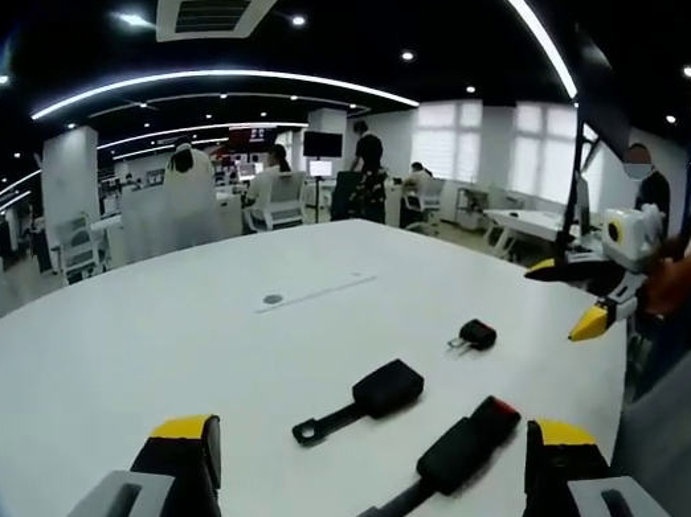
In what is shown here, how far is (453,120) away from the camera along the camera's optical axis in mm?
4135

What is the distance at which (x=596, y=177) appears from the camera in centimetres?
237.3

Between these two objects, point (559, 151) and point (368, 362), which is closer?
point (368, 362)

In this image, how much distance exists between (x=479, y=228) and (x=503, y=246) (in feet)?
7.506

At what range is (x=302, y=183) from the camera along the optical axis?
2.961 metres

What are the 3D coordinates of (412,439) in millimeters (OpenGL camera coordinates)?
(67, -187, -241)

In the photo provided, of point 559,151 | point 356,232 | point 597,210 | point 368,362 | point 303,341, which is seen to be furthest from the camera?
point 559,151

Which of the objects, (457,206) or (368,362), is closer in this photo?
(368,362)

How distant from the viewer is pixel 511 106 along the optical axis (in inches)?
128.27

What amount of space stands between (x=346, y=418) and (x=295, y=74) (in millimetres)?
4818

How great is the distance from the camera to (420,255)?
82.3 centimetres

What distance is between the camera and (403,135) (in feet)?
16.510

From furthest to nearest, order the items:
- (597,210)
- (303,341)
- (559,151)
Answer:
(559,151), (597,210), (303,341)

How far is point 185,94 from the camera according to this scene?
3653 millimetres

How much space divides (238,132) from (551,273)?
374.6 centimetres

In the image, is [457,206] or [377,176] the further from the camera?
[457,206]

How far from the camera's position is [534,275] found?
30.3 cm

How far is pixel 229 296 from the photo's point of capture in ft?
1.846

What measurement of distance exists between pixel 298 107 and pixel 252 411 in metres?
6.748

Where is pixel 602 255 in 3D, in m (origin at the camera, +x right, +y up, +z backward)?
(0.332, 0.016, -0.252)

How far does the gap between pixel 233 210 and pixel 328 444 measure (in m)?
2.976

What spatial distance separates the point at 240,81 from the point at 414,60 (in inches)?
113.77

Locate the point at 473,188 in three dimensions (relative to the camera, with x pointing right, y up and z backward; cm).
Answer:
(202.8, 118.1, -412.0)
